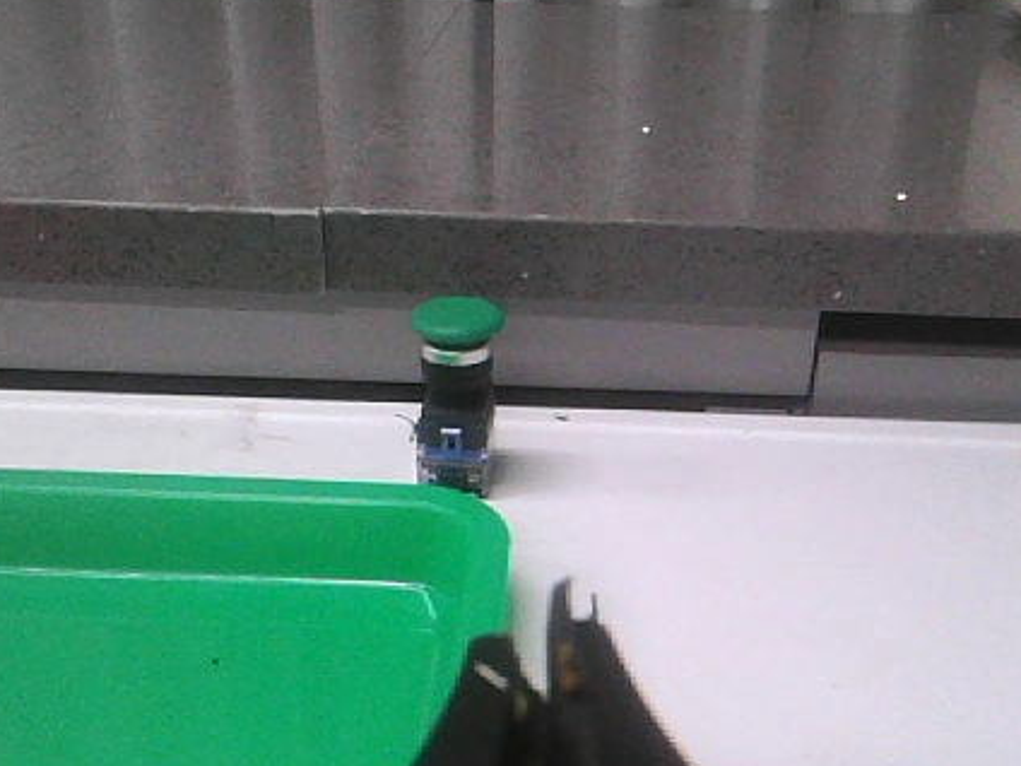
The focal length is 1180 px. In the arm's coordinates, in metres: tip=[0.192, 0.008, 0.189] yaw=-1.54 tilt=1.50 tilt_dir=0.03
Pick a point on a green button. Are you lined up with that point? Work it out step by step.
Green button: at (456, 393)
Spot straight below the gripper: below the image
Gap right in the image ≈ -0.033 m
Gap up in the image ≈ 0.335 m
Image right, in the arm's axes = (cos(yaw), sin(yaw)) = (cos(-1.54), sin(-1.54)) = (0.031, -1.000)
Image up, in the arm's axes = (-sin(yaw), cos(yaw)) = (1.000, 0.031)
Move = gap right · image right + gap up · image up = -0.033 · (0.031, -1.000) + 0.335 · (1.000, 0.031) = (0.334, 0.043) m
New position = tip + move = (0.192, 0.008) + (0.334, 0.043) = (0.526, 0.051) m
Distance to move = √(0.334² + 0.043²) = 0.337 m
Lined up (within 0.02 m)? 0.337 ≥ 0.02, so no
